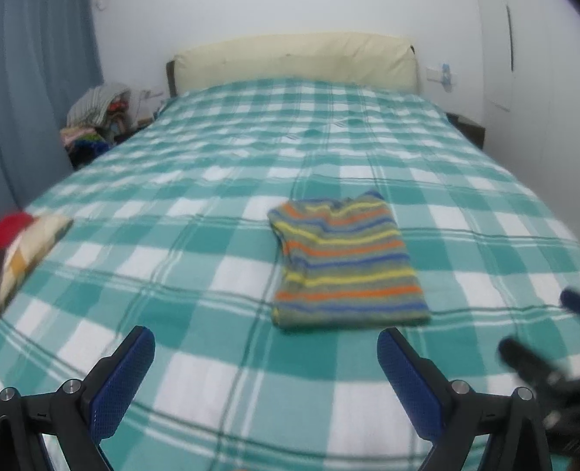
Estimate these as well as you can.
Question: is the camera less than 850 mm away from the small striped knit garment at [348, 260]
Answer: yes

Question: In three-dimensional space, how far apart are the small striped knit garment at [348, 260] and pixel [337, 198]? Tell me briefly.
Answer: The distance is about 173 mm.

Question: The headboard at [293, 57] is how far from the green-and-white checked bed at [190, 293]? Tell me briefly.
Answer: ~1541 mm

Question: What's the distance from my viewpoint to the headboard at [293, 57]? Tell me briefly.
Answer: It's about 1346 mm away.

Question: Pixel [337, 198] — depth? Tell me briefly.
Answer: The depth is 501 mm.

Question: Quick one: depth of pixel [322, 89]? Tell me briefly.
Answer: About 1321 mm from the camera.

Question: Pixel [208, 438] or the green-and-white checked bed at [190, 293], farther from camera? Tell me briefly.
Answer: The green-and-white checked bed at [190, 293], by depth.

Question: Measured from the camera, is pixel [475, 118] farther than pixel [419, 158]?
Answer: yes

